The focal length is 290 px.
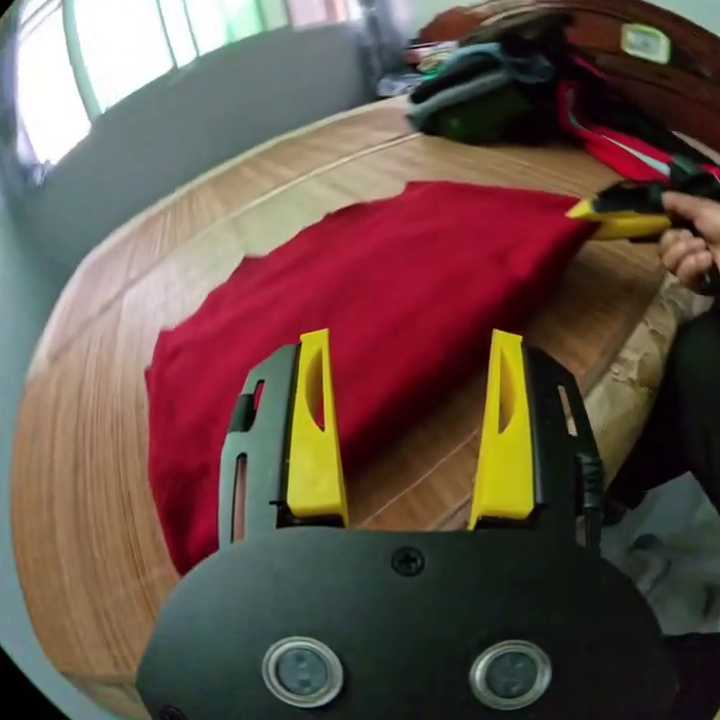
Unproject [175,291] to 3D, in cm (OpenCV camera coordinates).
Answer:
(-42.8, -14.6, 58.6)

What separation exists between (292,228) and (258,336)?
335 millimetres

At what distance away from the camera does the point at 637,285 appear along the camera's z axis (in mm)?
279

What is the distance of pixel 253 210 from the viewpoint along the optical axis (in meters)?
0.72

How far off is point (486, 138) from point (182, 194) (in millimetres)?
1417

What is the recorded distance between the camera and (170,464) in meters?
0.29

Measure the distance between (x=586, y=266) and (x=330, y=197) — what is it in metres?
0.58

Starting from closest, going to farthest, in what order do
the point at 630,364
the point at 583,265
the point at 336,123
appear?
the point at 630,364 → the point at 583,265 → the point at 336,123

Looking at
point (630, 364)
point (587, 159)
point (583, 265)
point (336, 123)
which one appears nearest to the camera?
point (630, 364)

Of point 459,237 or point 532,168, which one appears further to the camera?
point 532,168

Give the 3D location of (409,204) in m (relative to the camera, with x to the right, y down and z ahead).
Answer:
(0.084, -0.285, 0.477)

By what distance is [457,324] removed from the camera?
0.28 metres

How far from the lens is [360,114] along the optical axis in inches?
50.34

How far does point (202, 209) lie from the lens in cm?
89.1

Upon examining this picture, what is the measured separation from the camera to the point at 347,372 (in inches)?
11.52

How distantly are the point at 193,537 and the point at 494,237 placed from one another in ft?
1.71

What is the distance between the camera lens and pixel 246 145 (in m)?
1.75

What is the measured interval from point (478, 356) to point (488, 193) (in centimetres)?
35.9

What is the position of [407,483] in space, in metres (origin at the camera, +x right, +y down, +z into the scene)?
(0.041, 0.115, 0.252)

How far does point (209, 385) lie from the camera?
35.1 centimetres

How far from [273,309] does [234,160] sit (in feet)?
4.86

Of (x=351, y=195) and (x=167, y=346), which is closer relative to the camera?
(x=167, y=346)

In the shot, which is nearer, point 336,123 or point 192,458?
point 192,458
